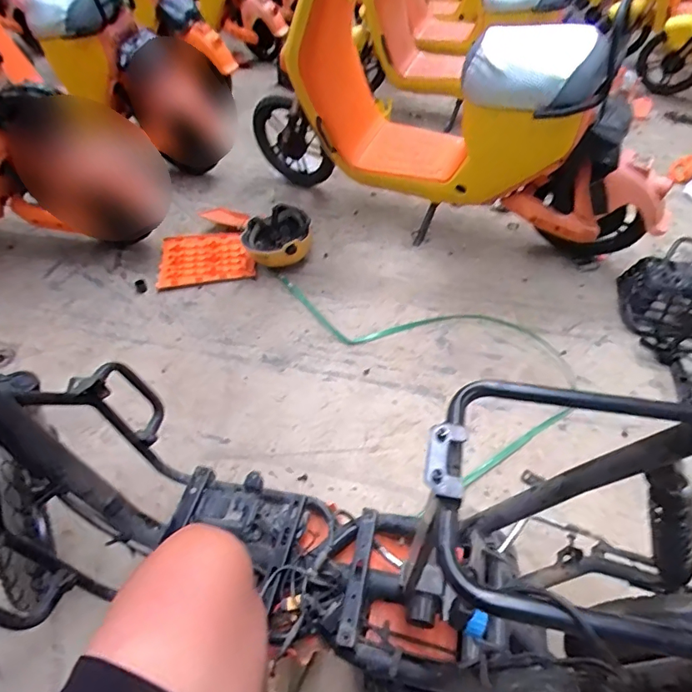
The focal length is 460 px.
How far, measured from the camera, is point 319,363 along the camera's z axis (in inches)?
51.76

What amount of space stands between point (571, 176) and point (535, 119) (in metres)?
0.210

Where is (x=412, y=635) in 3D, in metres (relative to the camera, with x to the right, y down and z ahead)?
(0.095, 0.414, 0.665)

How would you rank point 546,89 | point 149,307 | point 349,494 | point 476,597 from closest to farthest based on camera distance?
point 476,597
point 349,494
point 546,89
point 149,307

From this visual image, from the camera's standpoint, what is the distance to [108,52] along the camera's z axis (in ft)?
5.331

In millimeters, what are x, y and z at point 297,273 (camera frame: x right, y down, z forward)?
(-166, -245, 1578)

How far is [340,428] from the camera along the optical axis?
118.8 centimetres

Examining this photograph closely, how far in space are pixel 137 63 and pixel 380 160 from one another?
2.782 ft

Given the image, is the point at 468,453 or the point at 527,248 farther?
the point at 527,248

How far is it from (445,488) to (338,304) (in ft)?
3.716

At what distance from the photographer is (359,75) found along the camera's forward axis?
1666 mm

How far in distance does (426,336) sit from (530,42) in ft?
2.791

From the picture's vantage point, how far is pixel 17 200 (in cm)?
138.8

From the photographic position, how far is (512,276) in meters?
1.600

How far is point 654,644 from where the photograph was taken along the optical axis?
0.320 metres

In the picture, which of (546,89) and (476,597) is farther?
(546,89)

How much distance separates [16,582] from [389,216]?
163.3 cm

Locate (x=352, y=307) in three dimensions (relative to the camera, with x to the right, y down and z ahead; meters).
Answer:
(0.020, -0.122, 1.465)

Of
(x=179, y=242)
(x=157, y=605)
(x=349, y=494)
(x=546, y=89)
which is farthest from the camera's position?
(x=179, y=242)

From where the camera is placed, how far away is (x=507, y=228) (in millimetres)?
1782

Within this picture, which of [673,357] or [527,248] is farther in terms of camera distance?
[527,248]

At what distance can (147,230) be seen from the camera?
181.5 cm

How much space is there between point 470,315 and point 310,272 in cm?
55.3
